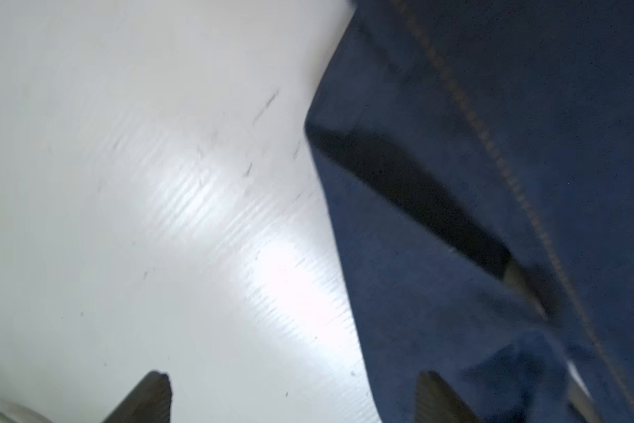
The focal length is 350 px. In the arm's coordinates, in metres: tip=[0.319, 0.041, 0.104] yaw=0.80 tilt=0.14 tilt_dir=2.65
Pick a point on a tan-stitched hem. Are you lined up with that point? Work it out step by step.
Tan-stitched hem: at (438, 59)
Spot straight below the gripper: (297, 236)
Error right in the image ≈ 0.060 m
Error up in the image ≈ 0.082 m
Image right, in the arm's axes = (cos(yaw), sin(yaw)) = (cos(0.80), sin(0.80)) = (0.697, 0.717)
Image up, in the arm's axes = (-sin(yaw), cos(yaw)) = (-0.717, 0.697)
Move = error right · image right + error up · image up = 0.060 · (0.697, 0.717) + 0.082 · (-0.717, 0.697) = (-0.017, 0.100) m
Target = tip + move = (0.319, 0.041) + (-0.017, 0.100) = (0.302, 0.141) m
Length of the move = √((-0.017)² + 0.100²) = 0.101 m
Lined up (within 0.02 m)? 0.101 ≥ 0.02, so no
